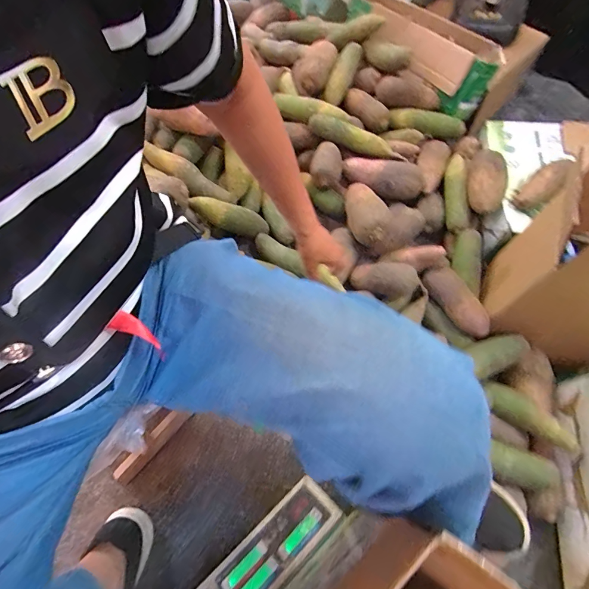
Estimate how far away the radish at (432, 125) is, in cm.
91.1
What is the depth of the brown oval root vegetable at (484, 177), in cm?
79.2
